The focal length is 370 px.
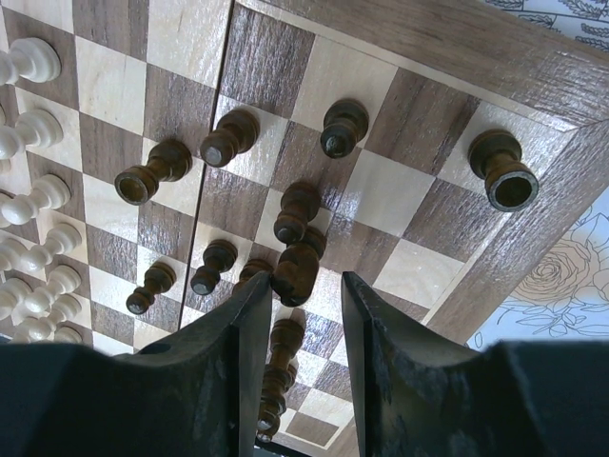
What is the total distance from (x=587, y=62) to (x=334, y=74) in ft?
0.25

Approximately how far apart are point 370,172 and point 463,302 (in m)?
0.08

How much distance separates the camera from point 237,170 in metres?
0.16

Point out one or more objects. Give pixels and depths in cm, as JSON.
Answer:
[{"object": "dark rook", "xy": [502, 171], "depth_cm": 10.5}]

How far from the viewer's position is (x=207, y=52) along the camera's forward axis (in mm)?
132

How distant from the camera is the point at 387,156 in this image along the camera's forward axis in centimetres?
13.9

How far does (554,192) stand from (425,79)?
0.207 feet

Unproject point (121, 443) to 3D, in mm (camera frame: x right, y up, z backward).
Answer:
(-21, -23, -41)

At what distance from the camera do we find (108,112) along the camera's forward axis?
0.504 feet

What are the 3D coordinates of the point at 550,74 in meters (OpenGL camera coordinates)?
(0.075, 0.049, -0.114)

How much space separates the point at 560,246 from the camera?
0.17 m

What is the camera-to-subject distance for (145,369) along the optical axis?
0.141ft

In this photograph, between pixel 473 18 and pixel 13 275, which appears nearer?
pixel 473 18

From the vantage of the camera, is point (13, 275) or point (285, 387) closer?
point (285, 387)

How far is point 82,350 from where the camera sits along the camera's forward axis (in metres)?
0.03

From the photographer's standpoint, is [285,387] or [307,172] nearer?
[307,172]

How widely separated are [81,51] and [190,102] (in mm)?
46

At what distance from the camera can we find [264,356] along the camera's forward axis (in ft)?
0.42
